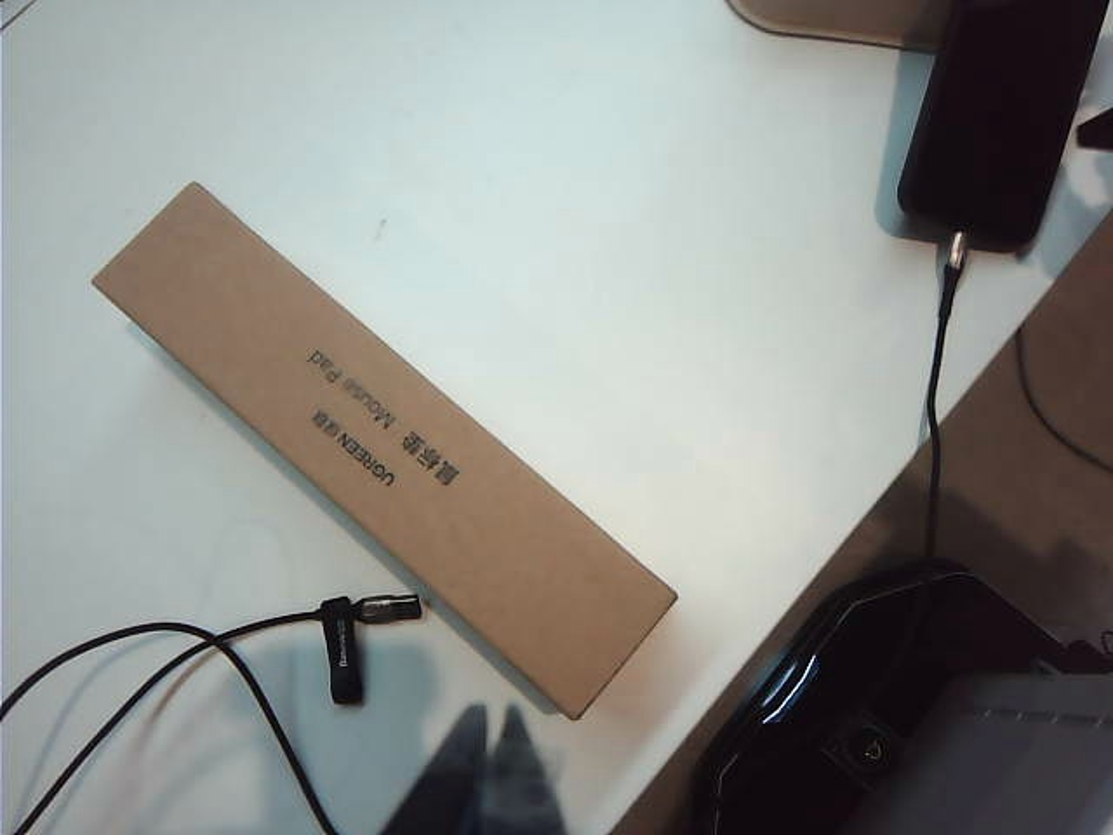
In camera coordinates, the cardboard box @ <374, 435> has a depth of 0.344 m.
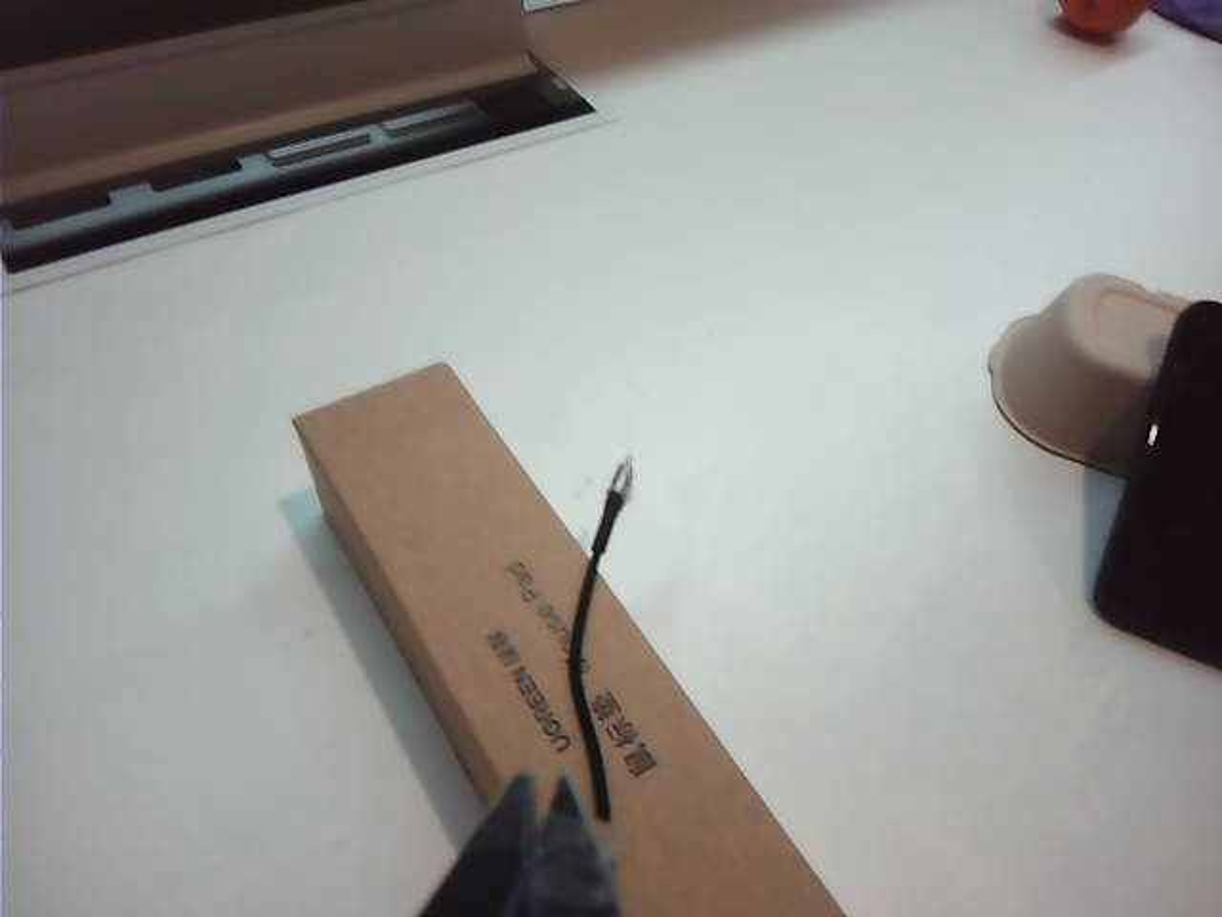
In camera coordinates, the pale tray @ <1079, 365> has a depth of 0.445 m.
